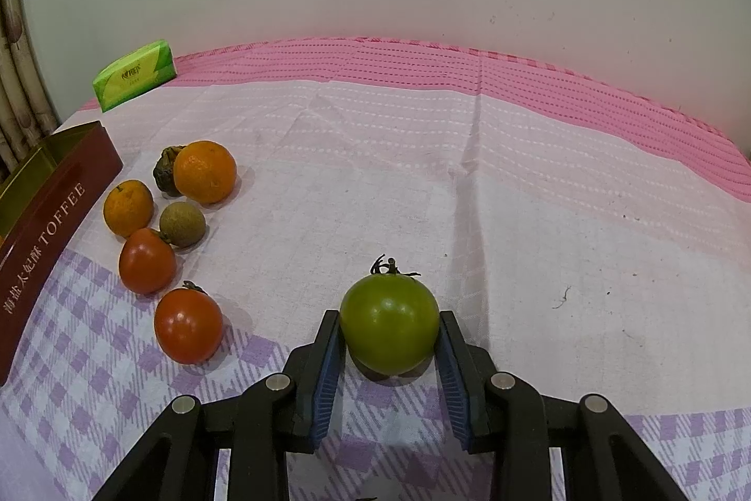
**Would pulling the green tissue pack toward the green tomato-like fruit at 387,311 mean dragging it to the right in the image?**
Yes

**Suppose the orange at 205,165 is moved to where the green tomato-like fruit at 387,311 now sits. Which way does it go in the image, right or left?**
Right

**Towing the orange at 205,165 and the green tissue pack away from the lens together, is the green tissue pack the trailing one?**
No

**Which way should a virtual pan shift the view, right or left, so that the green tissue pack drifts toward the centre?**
Left

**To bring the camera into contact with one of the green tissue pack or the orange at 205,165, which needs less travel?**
The orange

